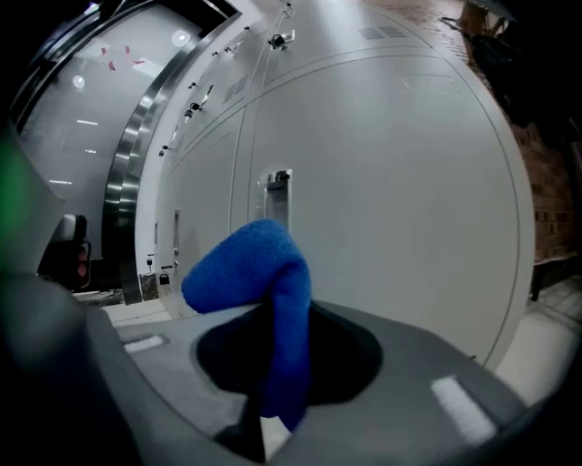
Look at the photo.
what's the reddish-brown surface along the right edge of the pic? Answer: It's a brick wall.
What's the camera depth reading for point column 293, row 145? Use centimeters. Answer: 12.6 cm
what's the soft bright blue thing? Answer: a cloth
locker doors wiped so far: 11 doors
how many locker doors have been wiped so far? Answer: 11 doors
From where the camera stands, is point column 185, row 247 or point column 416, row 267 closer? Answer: point column 416, row 267
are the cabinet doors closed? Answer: yes, they're closed
